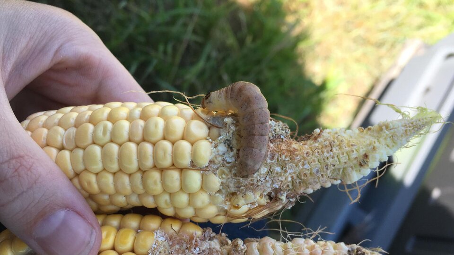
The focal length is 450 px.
The image puts the corn cob at (x=203, y=158) at a depth of 15.1 centimeters.
The estimated depth of pixel (x=318, y=155) from the camera is 15.6 centimeters.
The 3D distance between pixel (x=318, y=155) and pixel (x=256, y=98) comes to 3.2 centimeters.
Pixel (x=158, y=109) lies at roughly 16.2 centimeters from the camera.
The depth at pixel (x=256, y=98) is 14.4 centimeters.
Straight-line distance, the corn cob at (x=203, y=158) to pixel (x=158, y=109): 2.6 centimeters.
Measured from the camera, pixel (x=221, y=216) is 16.5 centimeters away.
